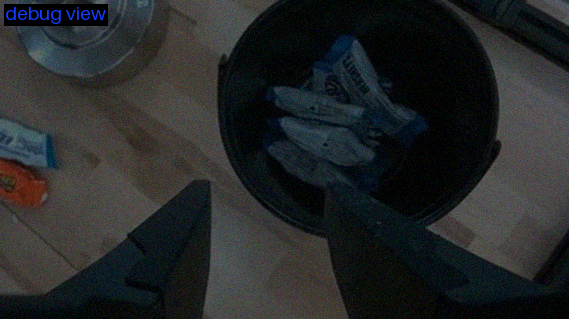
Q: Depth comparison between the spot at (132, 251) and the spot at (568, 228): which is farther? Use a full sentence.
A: Between the spot at (132, 251) and the spot at (568, 228), the more distant from the lens is the spot at (568, 228).
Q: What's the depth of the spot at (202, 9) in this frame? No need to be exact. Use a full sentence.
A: From the lens, the spot at (202, 9) is about 37 centimeters away.
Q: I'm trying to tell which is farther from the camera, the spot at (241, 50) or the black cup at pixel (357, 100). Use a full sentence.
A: In terms of distance to the camera, between the spot at (241, 50) and the black cup at pixel (357, 100) the larger belongs to the black cup at pixel (357, 100).
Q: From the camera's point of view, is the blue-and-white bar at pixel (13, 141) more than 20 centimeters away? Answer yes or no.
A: Yes.
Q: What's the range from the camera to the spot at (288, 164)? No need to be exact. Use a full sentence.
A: The distance between the lens and the spot at (288, 164) is 33 centimeters.
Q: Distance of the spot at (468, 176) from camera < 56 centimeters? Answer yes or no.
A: Yes.
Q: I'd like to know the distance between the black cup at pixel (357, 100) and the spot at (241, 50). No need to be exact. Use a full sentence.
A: The vector from the black cup at pixel (357, 100) to the spot at (241, 50) has a length of 11 centimeters.
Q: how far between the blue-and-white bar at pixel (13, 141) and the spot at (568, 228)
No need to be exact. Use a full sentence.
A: As the crow flies, the blue-and-white bar at pixel (13, 141) to the spot at (568, 228) is 44 centimeters.
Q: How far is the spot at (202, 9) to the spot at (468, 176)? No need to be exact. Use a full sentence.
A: The segment joining the spot at (202, 9) and the spot at (468, 176) has a length of 25 centimeters.
